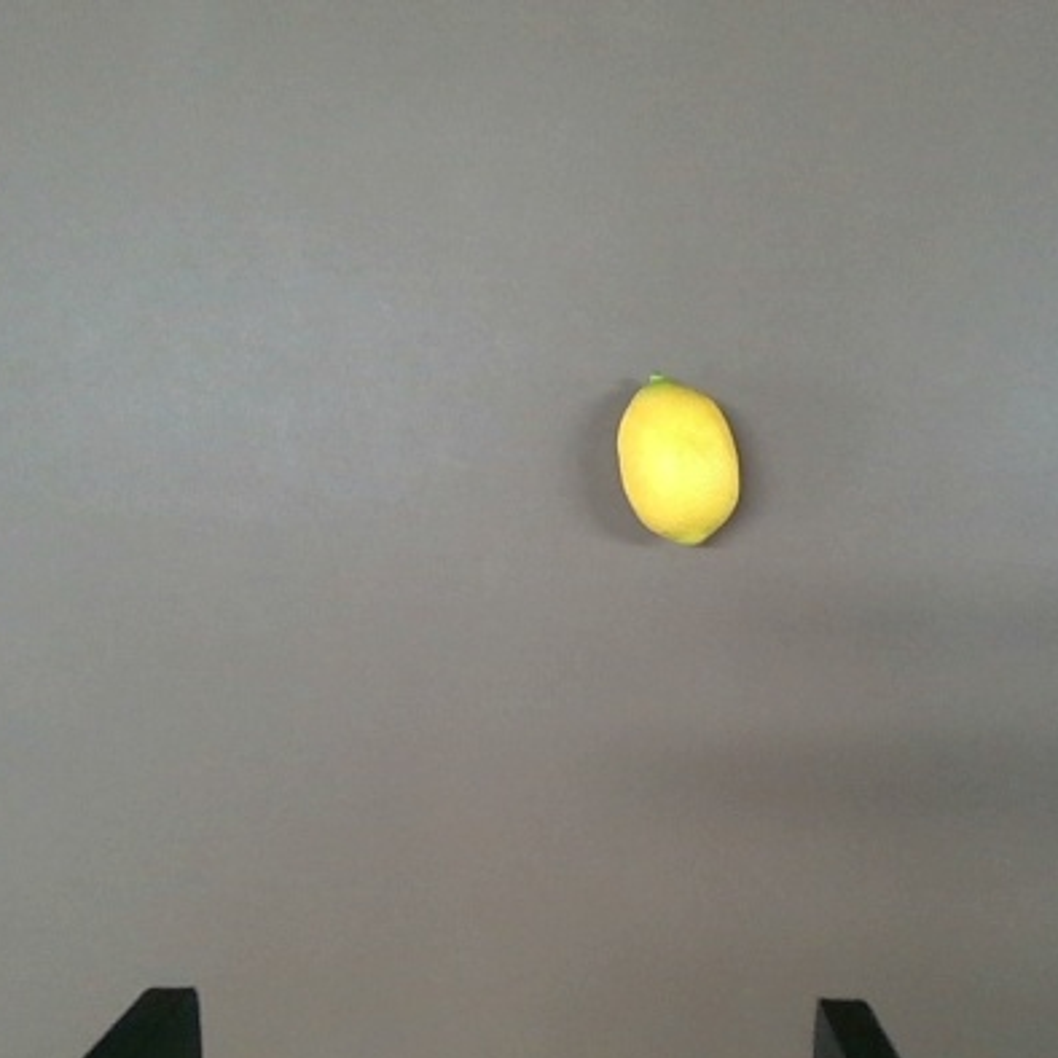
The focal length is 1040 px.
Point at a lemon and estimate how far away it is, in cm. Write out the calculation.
Pixel: (678, 441)
Edges: (678, 385), (678, 541)
Apparent size = 541 − 385 = 156 px
Real size ≈ 8.3 cm
Distance = focal length × real size ÷ apparent size = 1040 × 8.3 ÷ 156 = 55.3 cm
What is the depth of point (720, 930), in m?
0.64
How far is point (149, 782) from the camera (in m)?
0.64
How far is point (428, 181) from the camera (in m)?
0.58
